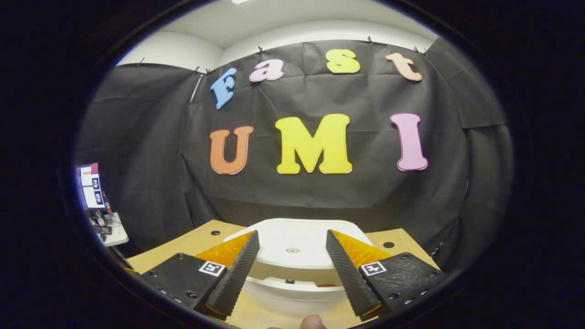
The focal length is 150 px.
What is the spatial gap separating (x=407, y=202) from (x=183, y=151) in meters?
1.380

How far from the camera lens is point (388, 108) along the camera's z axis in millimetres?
522

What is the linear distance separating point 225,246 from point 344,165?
23.00 inches

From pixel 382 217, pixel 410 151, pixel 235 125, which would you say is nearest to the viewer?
pixel 410 151

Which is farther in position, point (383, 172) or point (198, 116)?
point (198, 116)

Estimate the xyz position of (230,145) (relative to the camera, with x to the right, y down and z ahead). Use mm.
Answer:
(-363, -153, 747)

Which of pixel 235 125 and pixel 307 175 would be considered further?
pixel 235 125

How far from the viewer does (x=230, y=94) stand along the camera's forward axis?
75.6 centimetres

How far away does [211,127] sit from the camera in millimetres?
788

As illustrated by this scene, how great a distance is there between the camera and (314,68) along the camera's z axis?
61.6cm

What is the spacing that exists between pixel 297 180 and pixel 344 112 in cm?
42.5

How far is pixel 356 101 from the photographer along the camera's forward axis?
0.573 m

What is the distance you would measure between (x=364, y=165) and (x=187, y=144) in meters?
1.091

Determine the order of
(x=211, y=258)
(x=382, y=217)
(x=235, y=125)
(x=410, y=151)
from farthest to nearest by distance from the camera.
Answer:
(x=235, y=125), (x=382, y=217), (x=410, y=151), (x=211, y=258)

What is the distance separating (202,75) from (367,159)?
1497 mm

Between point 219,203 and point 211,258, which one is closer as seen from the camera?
point 211,258

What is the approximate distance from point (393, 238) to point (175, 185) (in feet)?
4.390

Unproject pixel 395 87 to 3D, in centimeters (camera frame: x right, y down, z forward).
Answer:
(51.7, -47.4, 48.6)

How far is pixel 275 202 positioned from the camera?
2.319ft

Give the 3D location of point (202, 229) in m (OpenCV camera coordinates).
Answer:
(-0.530, 0.389, 0.638)

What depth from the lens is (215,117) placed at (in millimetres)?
784

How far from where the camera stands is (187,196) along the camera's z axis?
0.794 meters

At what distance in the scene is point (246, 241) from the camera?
0.119 metres
